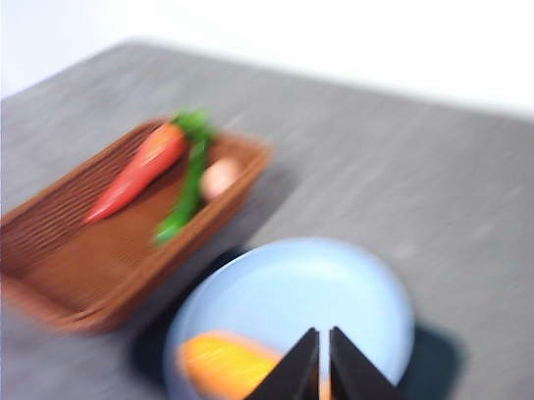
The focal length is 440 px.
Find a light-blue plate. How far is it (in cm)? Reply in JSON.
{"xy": [289, 286], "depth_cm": 44.2}
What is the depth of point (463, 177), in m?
0.573
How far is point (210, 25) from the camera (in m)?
0.851
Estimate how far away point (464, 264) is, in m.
0.465
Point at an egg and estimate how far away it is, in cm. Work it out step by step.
Location: (223, 172)
Edges: (200, 190), (238, 163)
Apparent size = sqrt((238 - 200)^2 + (190 - 163)^2) = 47 px
Physical size ≈ 5.6 cm
Distance from the camera = focal length * physical size / apparent size = 440 * 5.6 / 47 = 52.4 cm
